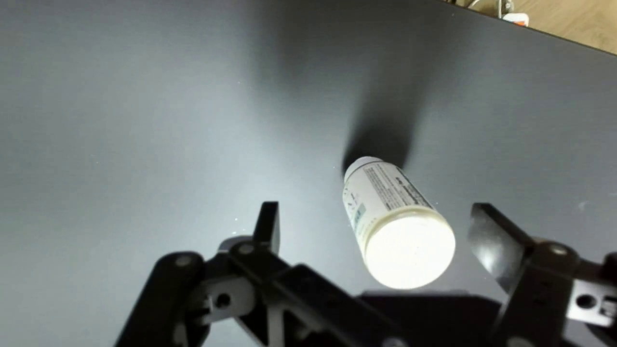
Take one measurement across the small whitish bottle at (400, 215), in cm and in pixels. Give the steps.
Physical size ≈ 5.0 cm
Edge pixels: (360, 251), (423, 195)
Size in pixels = √((423 − 360)² + (251 − 195)²) = 84 px
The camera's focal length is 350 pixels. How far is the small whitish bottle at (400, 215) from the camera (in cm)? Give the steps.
Depth = focal length × physical size / size in pixels = 350 × 5.0 / 84 = 20.8 cm
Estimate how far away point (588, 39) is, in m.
1.180
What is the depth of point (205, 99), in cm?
26.4
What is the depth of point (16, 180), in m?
0.276
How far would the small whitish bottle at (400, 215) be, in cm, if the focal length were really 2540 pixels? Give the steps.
Depth = focal length × physical size / size in pixels = 2540 × 5.0 / 84 = 151.2 cm
